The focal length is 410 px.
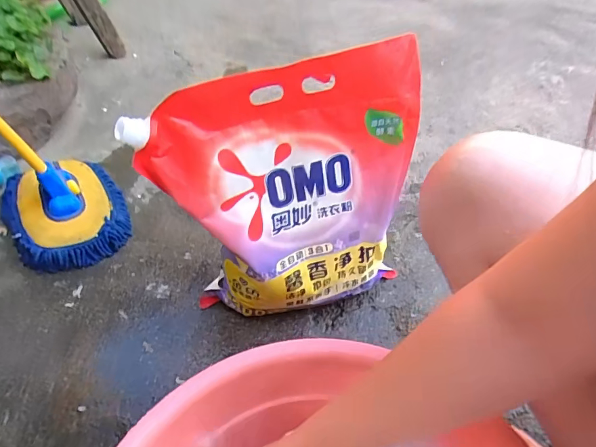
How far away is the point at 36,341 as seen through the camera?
1.931 feet

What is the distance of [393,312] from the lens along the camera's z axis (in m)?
0.68

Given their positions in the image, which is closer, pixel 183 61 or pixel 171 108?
pixel 171 108

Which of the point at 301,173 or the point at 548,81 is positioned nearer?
the point at 301,173

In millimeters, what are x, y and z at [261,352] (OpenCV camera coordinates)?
(-42, 150, 476)

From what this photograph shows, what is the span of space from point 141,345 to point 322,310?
279 millimetres

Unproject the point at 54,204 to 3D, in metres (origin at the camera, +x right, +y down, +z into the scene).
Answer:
(-0.415, -0.033, 0.700)

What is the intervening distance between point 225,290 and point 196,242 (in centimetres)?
14.0

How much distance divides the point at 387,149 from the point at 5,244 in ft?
2.11

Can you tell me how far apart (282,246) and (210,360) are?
0.682 feet

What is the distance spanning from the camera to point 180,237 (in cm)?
74.0

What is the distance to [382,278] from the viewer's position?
0.71 meters

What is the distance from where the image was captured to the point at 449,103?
3.592ft

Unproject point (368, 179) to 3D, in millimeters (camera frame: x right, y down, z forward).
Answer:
(91, -58, 535)

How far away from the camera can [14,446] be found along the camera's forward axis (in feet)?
1.67

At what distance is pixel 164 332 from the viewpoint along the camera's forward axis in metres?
0.62

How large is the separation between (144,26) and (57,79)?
1.566 feet

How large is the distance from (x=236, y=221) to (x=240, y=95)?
153mm

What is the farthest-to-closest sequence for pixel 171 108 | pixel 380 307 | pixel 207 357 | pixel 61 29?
pixel 61 29 → pixel 380 307 → pixel 207 357 → pixel 171 108

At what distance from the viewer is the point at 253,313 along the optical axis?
62.3 centimetres

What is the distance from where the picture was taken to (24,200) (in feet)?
2.38

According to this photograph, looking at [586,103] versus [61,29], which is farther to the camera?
[586,103]

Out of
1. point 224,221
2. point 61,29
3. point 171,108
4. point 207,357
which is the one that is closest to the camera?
point 171,108
